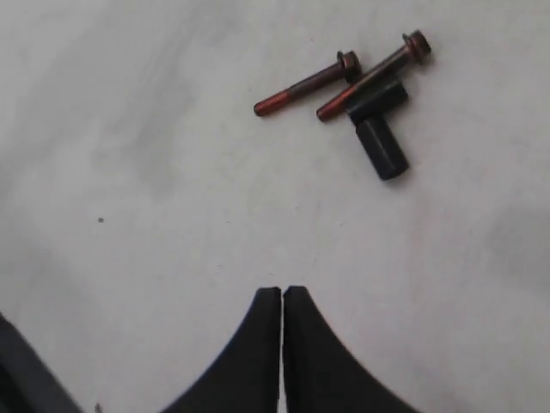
range to the spot at pixel x=482, y=181 ... 231 mm
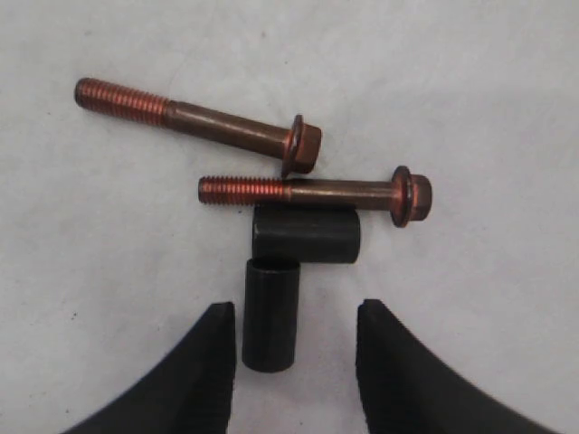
range to the spot at pixel x=251, y=130 ... 140 mm
